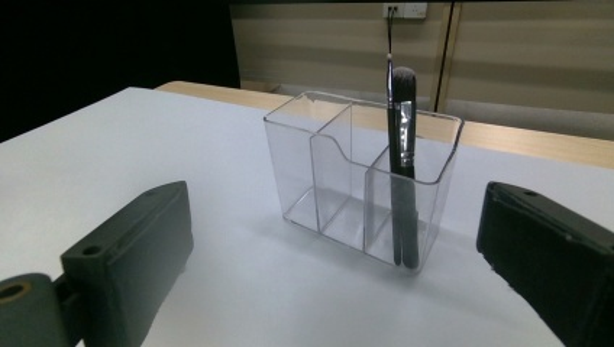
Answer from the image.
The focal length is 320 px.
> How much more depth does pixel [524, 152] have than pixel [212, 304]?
14.8 cm behind.
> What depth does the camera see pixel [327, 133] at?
Approximately 22.9 cm.
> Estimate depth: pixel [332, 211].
About 23.9 cm.
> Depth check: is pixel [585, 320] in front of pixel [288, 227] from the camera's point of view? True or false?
true
